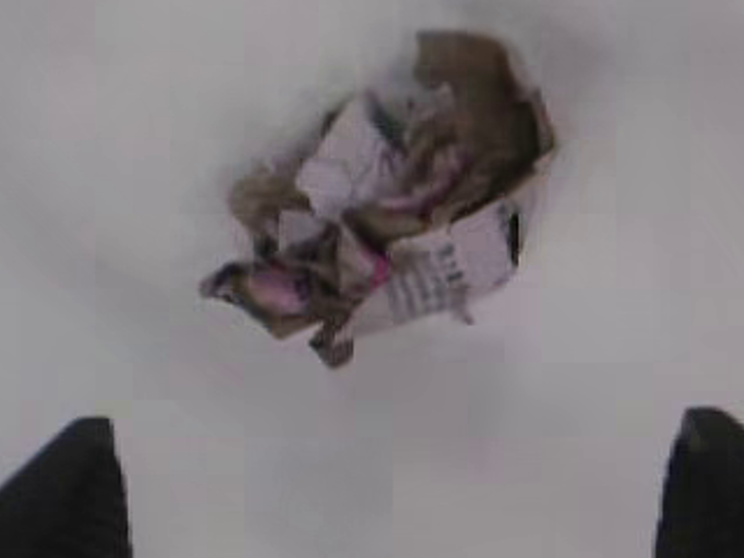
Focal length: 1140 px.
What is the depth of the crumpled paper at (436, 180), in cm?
16.8
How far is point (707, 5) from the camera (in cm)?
16.9
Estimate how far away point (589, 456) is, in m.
0.196
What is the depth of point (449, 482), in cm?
19.8
